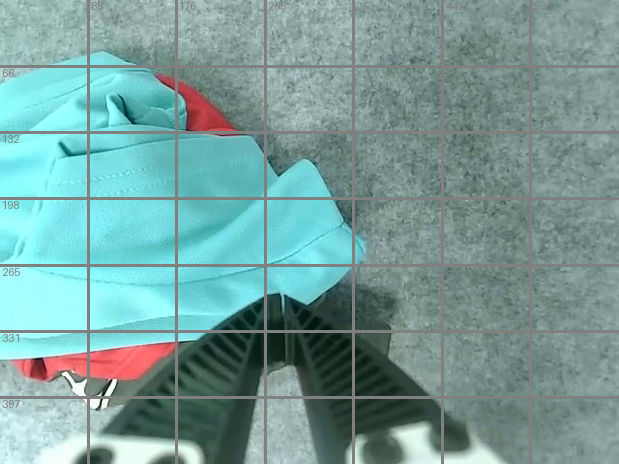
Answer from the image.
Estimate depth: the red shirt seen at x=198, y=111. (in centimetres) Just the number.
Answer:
22.9
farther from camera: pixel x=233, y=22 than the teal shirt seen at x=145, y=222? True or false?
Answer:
true
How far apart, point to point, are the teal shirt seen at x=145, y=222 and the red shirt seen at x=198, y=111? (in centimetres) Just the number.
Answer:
8.0
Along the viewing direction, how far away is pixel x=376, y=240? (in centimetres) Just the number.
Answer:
25.9
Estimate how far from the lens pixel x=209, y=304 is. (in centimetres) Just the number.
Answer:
19.2
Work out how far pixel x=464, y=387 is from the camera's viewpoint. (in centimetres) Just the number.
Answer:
26.3
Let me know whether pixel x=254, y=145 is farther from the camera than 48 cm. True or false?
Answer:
false
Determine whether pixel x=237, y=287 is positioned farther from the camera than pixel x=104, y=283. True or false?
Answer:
true
